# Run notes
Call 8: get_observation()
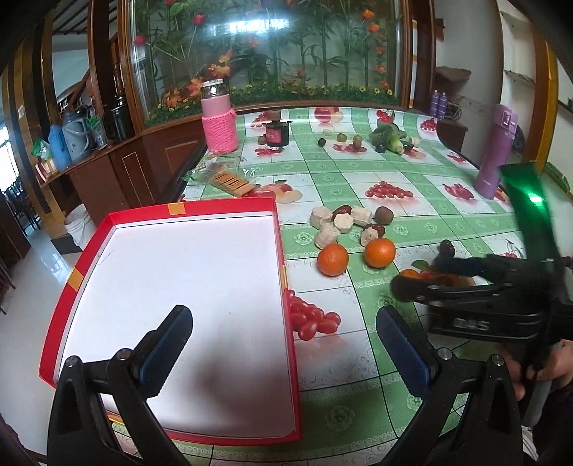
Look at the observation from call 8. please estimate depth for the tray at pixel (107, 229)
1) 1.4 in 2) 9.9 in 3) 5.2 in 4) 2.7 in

2) 9.9 in

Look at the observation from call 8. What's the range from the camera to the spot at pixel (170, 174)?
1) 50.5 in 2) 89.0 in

1) 50.5 in

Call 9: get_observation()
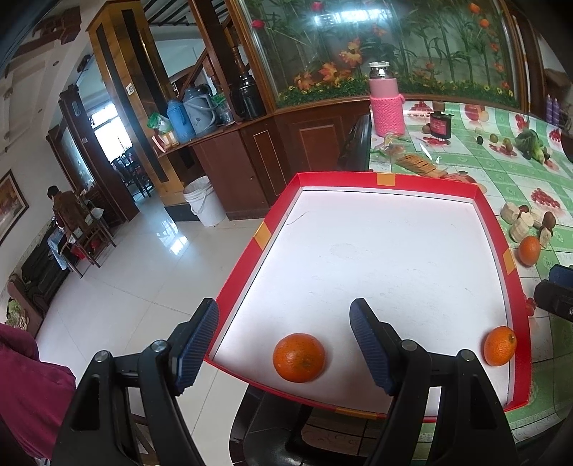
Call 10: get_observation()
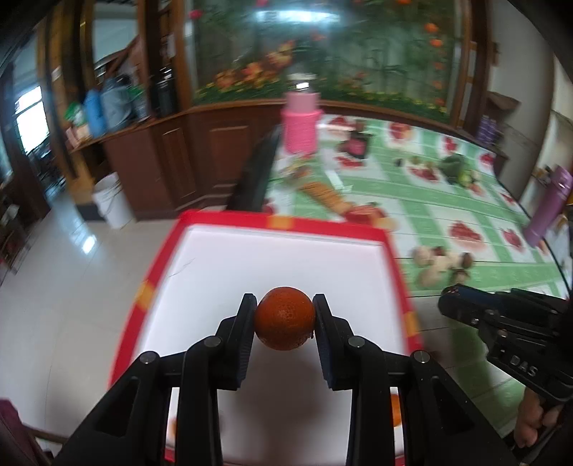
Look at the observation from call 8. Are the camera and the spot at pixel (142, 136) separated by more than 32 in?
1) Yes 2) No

1) Yes

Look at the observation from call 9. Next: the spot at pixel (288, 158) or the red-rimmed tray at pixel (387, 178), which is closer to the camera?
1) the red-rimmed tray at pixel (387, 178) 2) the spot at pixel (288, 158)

1) the red-rimmed tray at pixel (387, 178)

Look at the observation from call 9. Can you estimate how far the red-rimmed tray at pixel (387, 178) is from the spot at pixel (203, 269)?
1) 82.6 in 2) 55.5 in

2) 55.5 in

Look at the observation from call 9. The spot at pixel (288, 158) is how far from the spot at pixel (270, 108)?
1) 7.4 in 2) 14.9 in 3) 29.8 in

2) 14.9 in

